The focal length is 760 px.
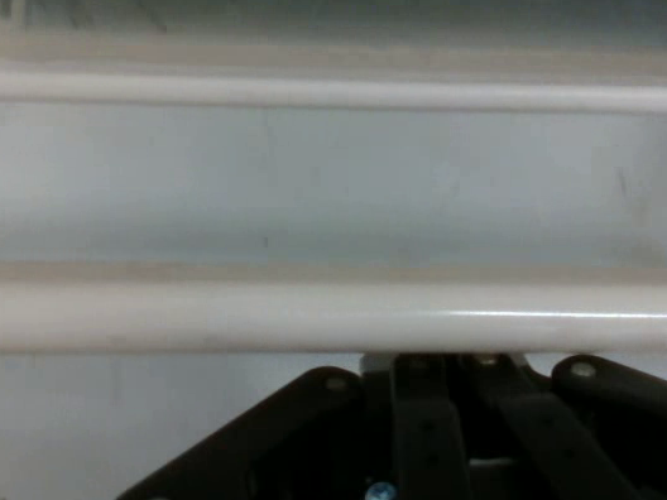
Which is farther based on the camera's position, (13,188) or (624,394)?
(13,188)

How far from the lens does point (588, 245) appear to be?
0.339 m

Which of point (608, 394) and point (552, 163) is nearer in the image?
point (608, 394)

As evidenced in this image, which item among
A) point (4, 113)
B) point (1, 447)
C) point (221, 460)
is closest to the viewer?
point (221, 460)

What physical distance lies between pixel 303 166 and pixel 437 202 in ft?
0.204

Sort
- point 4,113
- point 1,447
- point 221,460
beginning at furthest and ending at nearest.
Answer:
point 4,113, point 1,447, point 221,460

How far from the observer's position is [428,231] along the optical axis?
13.22 inches

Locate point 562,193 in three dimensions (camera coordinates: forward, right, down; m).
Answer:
(0.349, 0.103, -0.025)

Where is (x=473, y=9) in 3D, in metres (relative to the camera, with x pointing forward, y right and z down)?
(0.381, 0.069, -0.119)

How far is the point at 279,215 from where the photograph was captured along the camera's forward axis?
0.333m

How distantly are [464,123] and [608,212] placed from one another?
0.076 m

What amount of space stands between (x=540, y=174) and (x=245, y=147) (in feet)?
0.441

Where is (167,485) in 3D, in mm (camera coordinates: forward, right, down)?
(111, -24, 34)

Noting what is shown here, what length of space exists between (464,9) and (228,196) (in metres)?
0.153

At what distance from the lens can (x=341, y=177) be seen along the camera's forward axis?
343 millimetres

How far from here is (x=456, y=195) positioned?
0.344 meters

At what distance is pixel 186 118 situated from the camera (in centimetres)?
34.9

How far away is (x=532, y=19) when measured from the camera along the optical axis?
38.1 centimetres

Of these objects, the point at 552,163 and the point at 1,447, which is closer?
the point at 1,447

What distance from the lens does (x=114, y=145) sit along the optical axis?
1.117 feet

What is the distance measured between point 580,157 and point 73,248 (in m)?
0.230

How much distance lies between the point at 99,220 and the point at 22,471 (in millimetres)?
105

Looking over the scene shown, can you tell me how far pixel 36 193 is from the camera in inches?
12.90
